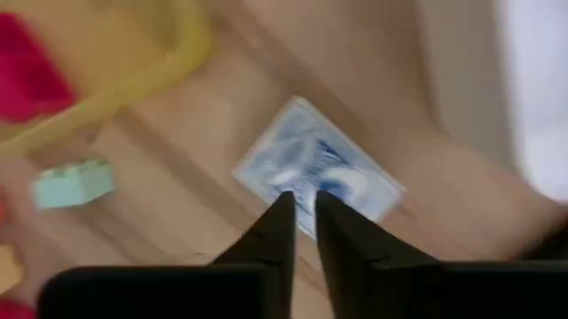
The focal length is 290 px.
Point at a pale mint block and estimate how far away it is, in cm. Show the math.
Position in the image: (74, 182)
Opposite edges: (69, 164), (77, 204)
Size in pixels = sqrt((77 - 69)^2 + (204 - 164)^2) = 41 px
Actual size: about 2.8 cm
Distance = focal length * actual size / size in pixels = 290 * 2.8 / 41 = 19.8 cm
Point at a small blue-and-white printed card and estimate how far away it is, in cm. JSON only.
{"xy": [317, 170], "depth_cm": 20.6}
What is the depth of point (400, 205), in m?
0.210
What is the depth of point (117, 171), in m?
0.215
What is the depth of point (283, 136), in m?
0.201
